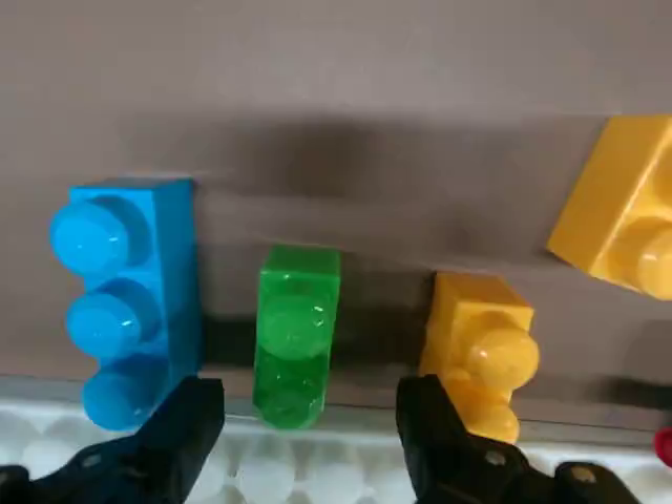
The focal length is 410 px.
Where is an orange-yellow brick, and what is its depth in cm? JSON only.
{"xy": [612, 231], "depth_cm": 15.0}
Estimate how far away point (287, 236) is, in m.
0.19
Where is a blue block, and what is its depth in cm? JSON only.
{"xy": [124, 235], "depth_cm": 13.4}
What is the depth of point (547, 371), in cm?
20.8
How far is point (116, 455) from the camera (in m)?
0.09
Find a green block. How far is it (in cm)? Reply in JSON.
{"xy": [299, 282], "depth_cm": 15.4}
